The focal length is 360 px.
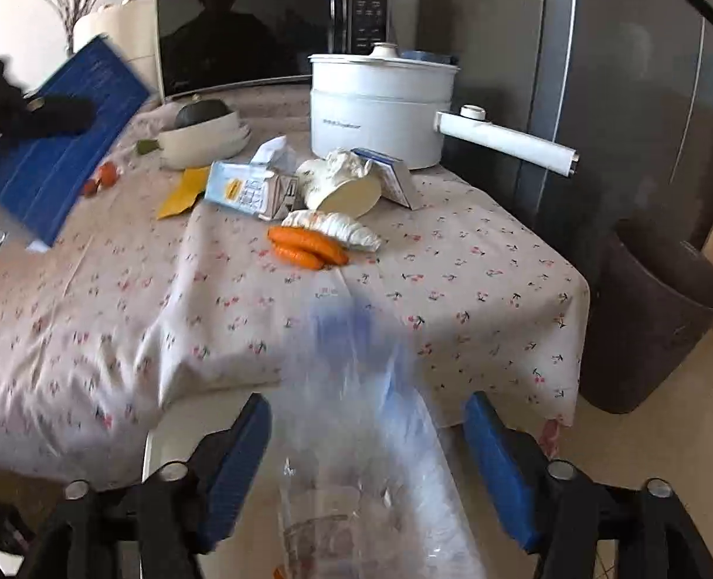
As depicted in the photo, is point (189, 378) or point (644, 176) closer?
point (189, 378)

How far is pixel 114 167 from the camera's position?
556 mm

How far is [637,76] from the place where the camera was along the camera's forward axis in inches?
15.30

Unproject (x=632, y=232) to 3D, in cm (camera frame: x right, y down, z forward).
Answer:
(49.2, -11.1, 50.3)

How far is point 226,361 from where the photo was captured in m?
0.228

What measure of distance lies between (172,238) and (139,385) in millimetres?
207

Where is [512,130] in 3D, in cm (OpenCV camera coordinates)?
(20.8, -21.7, 42.2)

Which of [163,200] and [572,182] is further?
[572,182]

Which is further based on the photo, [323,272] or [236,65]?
[236,65]

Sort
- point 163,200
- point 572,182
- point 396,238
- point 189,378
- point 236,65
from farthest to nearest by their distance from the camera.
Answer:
point 236,65
point 572,182
point 163,200
point 396,238
point 189,378

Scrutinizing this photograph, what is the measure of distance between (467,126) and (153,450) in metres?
0.515

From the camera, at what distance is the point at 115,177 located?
537mm

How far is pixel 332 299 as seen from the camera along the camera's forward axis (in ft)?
0.891

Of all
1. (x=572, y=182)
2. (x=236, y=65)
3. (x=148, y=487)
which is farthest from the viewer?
(x=236, y=65)

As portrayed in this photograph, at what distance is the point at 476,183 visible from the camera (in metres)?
0.681

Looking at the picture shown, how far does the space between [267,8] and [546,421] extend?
79.7cm

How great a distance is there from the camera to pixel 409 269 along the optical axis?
314mm

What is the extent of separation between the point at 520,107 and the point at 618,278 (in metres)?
0.320

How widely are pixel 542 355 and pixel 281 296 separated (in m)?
0.264

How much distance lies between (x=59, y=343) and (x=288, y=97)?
62.3cm

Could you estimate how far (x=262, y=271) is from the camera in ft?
1.002

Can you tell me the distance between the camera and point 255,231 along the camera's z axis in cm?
36.5

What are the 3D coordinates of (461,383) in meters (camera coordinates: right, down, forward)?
(0.107, 0.095, 0.348)
